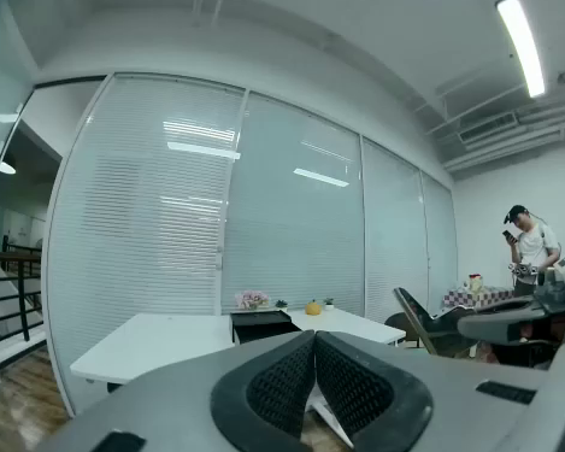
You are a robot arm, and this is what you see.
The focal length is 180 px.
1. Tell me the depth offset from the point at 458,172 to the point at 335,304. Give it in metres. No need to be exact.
-1.1
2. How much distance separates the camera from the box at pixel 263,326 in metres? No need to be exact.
0.6
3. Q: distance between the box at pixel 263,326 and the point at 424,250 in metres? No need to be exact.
1.9
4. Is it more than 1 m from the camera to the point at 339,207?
Yes.
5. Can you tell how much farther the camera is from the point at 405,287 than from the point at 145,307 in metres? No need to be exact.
0.6
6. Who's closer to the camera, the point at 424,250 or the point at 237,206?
point at 237,206
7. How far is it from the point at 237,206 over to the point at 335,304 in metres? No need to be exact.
0.9
